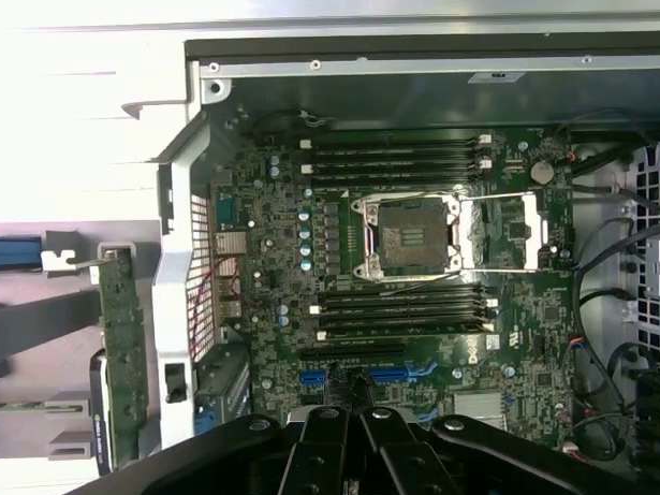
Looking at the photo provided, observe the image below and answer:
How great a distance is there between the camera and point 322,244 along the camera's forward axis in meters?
0.36

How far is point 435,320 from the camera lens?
36.1cm

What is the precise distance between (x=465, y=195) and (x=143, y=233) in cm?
28.0

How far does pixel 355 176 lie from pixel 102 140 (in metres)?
0.23

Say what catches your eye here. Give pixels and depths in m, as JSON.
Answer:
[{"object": "gpu", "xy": [122, 339], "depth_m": 0.311}, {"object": "open processor socket", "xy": [416, 233], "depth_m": 0.359}]

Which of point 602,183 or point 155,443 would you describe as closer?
point 155,443

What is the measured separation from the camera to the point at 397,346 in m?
0.36

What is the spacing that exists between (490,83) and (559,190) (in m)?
0.16

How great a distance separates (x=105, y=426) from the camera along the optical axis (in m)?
0.29

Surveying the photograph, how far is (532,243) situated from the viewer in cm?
31.7

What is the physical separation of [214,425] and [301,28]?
1.064 feet

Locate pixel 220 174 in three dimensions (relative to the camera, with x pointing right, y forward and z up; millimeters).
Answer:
(-85, 328, 56)

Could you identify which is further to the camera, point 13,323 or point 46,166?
point 46,166

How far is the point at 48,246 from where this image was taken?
326mm

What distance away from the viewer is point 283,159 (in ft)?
1.16

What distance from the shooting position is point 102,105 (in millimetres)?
370

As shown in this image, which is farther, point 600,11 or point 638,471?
point 600,11

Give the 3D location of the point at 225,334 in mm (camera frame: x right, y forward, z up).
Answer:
(-83, 336, -70)
